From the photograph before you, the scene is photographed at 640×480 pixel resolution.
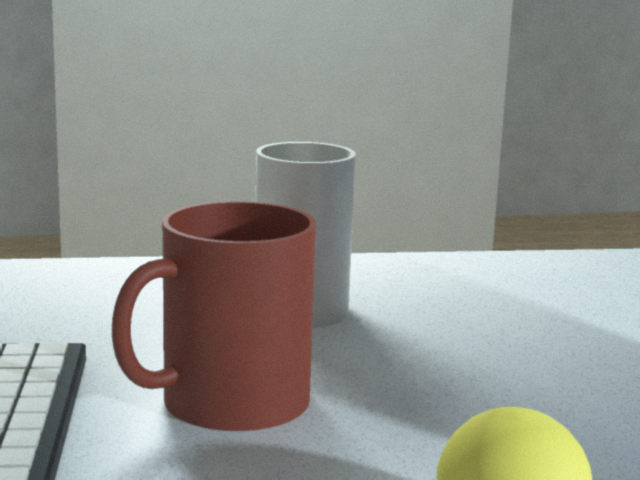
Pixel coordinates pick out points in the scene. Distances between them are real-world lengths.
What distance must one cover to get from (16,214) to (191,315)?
104.49 inches

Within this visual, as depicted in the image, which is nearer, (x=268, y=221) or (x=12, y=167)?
(x=268, y=221)

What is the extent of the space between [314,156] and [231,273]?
22.1 cm

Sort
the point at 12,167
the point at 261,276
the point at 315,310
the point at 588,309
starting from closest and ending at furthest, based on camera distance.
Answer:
the point at 261,276
the point at 315,310
the point at 588,309
the point at 12,167

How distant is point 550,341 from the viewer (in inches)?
28.76

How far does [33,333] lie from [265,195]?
0.571 ft

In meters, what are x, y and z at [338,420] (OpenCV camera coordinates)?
(0.010, 0.099, 0.608)

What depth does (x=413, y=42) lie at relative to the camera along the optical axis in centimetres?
205.3

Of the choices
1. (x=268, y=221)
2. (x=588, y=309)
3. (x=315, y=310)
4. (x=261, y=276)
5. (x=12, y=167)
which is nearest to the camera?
(x=261, y=276)

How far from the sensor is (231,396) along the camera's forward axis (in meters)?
0.58

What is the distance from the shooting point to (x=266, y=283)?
0.57 metres

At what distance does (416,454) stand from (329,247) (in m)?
0.19

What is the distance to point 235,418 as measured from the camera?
1.933ft

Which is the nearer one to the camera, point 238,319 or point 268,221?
point 238,319

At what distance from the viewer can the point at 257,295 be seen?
571mm

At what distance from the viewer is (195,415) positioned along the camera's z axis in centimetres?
59.4

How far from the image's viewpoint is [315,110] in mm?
2061

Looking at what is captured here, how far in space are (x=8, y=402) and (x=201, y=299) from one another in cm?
11.4

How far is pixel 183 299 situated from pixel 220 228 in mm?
72

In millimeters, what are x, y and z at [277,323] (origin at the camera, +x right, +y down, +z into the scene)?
(-22, 44, 581)

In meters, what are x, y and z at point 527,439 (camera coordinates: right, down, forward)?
(0.085, 0.082, 0.454)

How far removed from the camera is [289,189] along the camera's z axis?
2.339 feet
